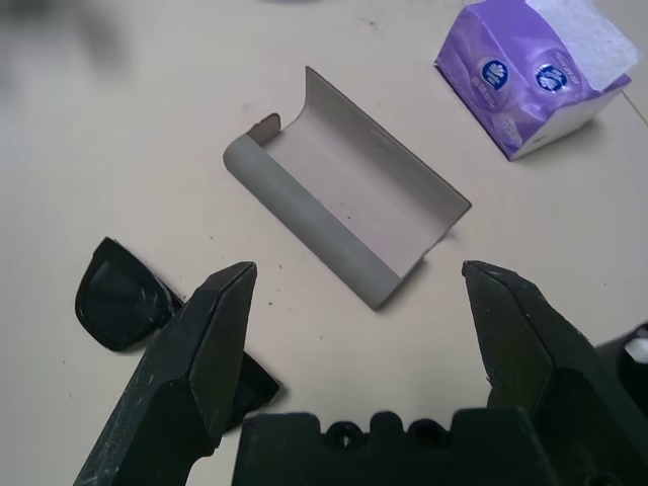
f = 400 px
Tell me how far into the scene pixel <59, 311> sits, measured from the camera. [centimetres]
23.6

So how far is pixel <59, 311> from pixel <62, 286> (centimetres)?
1.6

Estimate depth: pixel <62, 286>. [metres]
0.242

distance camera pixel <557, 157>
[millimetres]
347

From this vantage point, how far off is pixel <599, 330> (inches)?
11.2

